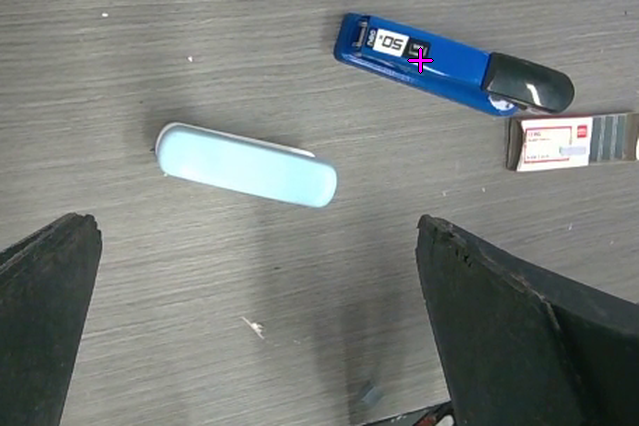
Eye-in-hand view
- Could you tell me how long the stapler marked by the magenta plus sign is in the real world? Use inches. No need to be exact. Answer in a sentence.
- Along its longest axis, the stapler marked by the magenta plus sign measures 6 in.
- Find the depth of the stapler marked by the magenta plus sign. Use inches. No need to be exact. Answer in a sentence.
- In this image, the depth of the stapler marked by the magenta plus sign is roughly 13 in.
